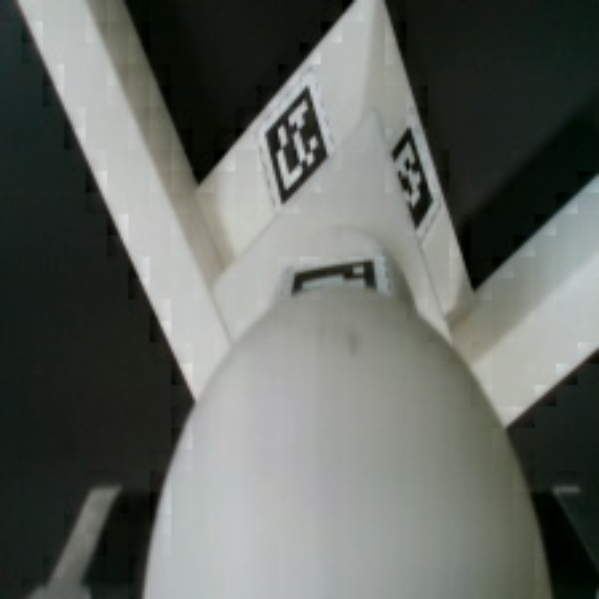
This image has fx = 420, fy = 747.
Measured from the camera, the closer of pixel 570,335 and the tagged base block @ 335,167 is the tagged base block @ 335,167.
